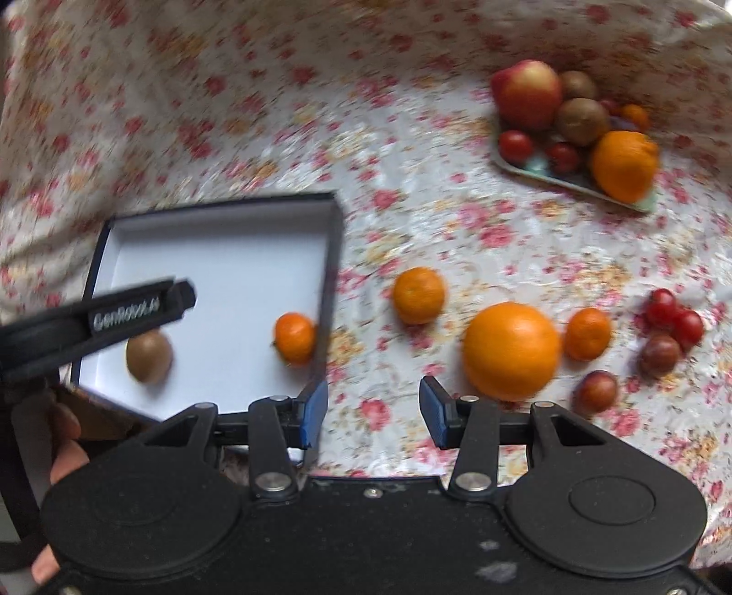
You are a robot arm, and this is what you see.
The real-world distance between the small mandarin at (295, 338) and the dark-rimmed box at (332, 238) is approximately 8 centimetres.
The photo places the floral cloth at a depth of 30 centimetres.
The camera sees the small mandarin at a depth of 24 centimetres.
